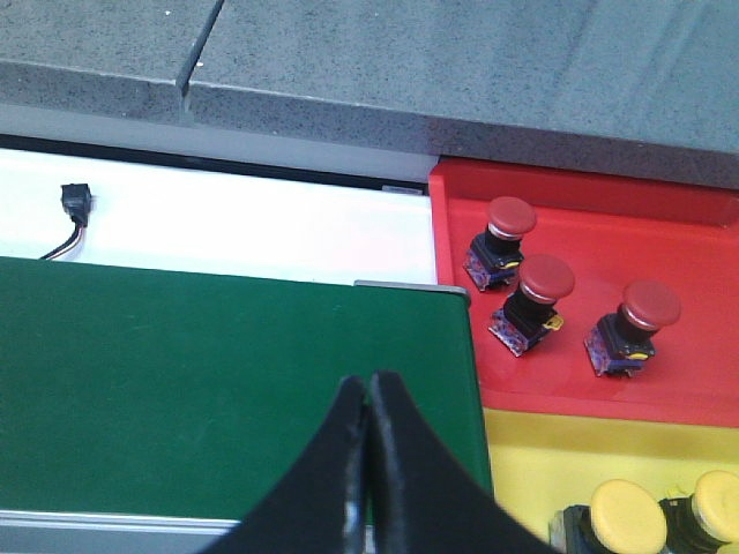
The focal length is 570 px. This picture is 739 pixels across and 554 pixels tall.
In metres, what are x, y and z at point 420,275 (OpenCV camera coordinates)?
(0.046, 0.010, 0.477)

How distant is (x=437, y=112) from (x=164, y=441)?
322 mm

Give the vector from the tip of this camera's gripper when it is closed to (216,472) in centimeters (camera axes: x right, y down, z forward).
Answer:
(-7.7, 7.2, 16.8)

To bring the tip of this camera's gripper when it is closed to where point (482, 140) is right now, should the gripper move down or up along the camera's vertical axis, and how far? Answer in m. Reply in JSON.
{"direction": "up", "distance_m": 0.136}

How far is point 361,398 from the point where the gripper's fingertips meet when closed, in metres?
0.019

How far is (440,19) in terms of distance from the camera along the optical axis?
58.1cm

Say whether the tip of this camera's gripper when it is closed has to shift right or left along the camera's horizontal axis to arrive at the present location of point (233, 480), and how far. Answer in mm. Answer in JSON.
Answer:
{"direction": "left", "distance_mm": 68}

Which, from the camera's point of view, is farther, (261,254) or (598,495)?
(261,254)

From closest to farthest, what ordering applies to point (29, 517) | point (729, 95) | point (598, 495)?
1. point (29, 517)
2. point (598, 495)
3. point (729, 95)

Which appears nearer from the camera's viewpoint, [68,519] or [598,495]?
[68,519]

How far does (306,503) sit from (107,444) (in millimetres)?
256

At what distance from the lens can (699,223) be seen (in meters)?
0.552

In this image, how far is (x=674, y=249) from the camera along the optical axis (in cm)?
52.9

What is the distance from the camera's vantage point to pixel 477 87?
0.502 meters

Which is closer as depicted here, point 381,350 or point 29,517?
point 29,517

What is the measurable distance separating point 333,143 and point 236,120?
0.287 feet

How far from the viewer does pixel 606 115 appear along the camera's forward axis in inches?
19.54

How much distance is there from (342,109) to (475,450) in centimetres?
28.5

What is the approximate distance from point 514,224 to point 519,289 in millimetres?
50

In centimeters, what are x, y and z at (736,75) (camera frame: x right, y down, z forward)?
(37.3, -19.0, 57.7)

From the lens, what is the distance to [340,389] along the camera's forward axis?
0.102 m

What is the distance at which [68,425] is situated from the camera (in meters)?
0.291

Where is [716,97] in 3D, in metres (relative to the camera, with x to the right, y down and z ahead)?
(0.330, -0.157, 0.540)

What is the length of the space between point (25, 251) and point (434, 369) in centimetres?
33.1

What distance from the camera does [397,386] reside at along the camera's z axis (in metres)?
0.107

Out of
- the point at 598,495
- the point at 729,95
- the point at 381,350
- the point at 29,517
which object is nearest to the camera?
the point at 29,517

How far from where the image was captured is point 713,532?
29.5 centimetres
